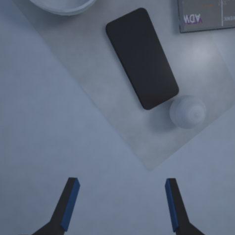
Input: Does the spot at x=134, y=55 lie farther from the camera than the spot at x=204, y=120?
A: Yes B: No
Output: B
Input: Distance of the phone @ x=142, y=58 from the lens?
A: 23 cm B: 36 cm C: 87 cm D: 56 cm
Output: A
Input: How far off is the spot at x=32, y=15 from whoever took this picture?
A: 11 cm B: 46 cm C: 22 cm
Output: C
